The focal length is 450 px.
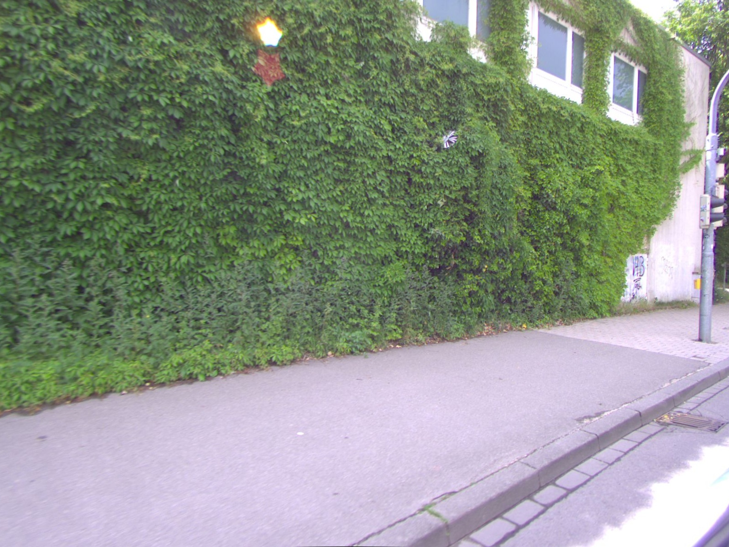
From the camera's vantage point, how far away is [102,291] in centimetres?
491

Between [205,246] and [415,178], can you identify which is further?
[415,178]

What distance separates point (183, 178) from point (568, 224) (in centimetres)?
849

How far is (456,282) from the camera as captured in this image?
8423 mm

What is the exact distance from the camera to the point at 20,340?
4.14 metres

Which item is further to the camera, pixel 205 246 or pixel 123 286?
pixel 205 246

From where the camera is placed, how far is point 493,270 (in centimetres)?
919

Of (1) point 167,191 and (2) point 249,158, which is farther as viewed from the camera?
(2) point 249,158

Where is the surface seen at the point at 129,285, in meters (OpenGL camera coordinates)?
(-2.69, -0.13, -5.09)

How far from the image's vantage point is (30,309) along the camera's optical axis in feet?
14.5

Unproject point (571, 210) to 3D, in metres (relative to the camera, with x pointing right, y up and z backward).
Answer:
(4.73, 1.38, -10.47)

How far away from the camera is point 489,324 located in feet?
28.8

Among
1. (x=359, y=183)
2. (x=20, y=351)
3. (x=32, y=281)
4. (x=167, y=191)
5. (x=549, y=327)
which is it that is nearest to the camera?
(x=20, y=351)

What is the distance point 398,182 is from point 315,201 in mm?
1671

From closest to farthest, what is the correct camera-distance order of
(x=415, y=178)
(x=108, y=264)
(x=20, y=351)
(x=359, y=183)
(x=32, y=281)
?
1. (x=20, y=351)
2. (x=32, y=281)
3. (x=108, y=264)
4. (x=359, y=183)
5. (x=415, y=178)

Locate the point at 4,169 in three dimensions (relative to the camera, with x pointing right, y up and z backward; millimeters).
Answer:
(-3628, 1007, -4446)

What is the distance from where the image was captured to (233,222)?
596cm

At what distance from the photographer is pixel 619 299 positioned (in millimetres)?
12186

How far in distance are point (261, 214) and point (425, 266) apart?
3.17m

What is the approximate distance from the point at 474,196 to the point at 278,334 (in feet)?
14.3

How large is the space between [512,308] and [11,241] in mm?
8765

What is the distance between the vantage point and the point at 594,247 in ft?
37.2

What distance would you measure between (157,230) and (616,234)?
1142cm
